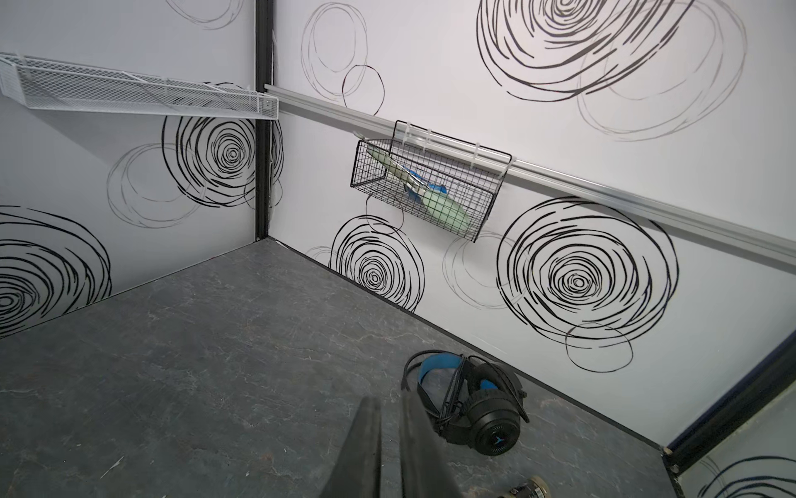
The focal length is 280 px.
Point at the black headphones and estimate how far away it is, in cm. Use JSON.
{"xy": [479, 422], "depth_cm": 44.8}
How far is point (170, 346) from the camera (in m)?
0.52
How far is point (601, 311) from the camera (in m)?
0.58
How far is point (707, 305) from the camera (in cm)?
50.2
